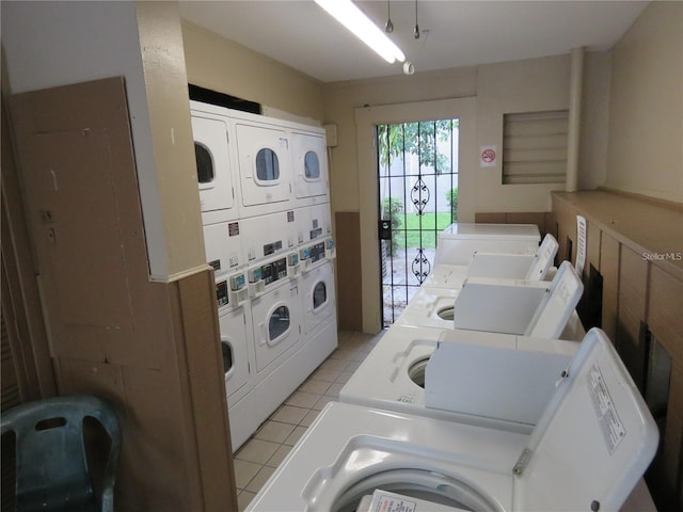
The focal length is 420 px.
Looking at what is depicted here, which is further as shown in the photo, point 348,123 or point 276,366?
point 348,123

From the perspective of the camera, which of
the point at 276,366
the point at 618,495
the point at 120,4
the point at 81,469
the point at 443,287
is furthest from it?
the point at 276,366

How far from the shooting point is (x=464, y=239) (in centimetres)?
324

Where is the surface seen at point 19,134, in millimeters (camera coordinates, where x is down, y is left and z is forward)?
(-516, 1370, 1781)

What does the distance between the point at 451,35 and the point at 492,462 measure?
9.54ft

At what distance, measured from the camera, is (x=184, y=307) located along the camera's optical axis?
1.77m

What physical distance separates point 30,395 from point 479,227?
3273 mm

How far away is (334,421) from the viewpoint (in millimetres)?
1301

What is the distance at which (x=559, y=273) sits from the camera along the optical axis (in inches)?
65.7

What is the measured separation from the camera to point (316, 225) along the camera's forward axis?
3.82 meters

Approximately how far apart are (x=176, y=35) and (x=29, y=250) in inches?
45.1

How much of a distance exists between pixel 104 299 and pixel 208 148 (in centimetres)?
106

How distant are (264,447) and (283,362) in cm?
66

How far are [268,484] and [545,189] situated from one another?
3.68 m

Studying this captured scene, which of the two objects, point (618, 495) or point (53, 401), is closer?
point (618, 495)

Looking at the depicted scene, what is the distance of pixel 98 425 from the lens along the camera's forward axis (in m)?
1.99

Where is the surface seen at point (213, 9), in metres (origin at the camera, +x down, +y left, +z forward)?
(-1.45, 0.75, 2.45)

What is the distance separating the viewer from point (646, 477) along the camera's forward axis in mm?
1157

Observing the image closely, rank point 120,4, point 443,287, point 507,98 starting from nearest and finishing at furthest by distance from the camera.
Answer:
point 120,4
point 443,287
point 507,98

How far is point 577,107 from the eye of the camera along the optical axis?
3480 millimetres

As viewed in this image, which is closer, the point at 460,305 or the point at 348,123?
the point at 460,305

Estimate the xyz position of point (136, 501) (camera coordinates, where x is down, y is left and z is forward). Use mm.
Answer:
(1179, 985, 2006)

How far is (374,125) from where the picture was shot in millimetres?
4320
